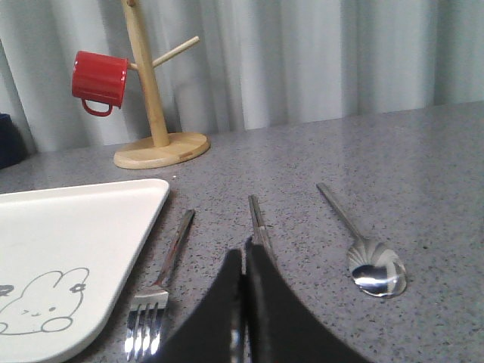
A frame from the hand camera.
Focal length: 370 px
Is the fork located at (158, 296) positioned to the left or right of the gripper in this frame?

Left

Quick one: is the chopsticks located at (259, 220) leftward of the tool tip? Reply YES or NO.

NO

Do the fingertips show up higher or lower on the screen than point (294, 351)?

Higher

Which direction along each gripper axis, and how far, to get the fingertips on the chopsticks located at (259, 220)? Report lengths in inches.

Right: 0.5in, then down: 3.7in, then forward: 8.4in

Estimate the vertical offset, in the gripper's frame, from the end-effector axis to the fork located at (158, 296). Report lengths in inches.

Down: 3.6in

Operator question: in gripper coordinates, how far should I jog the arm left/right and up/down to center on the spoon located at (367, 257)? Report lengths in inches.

Right: 3.4in, then down: 3.1in

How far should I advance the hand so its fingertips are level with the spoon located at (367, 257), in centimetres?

13.1cm

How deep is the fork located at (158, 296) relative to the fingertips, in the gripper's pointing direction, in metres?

0.105m

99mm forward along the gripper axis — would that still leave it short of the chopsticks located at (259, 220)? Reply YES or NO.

YES

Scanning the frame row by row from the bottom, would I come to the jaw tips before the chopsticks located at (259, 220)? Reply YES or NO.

YES

